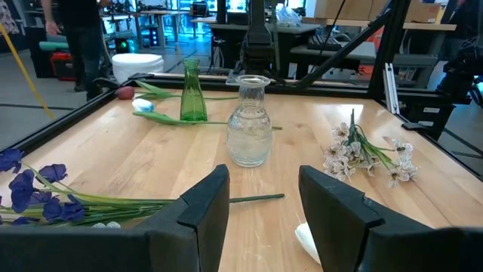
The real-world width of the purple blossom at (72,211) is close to 2.1 centimeters.
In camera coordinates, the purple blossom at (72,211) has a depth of 23.9 centimeters.
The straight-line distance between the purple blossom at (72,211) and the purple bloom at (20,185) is 4.8 centimeters.
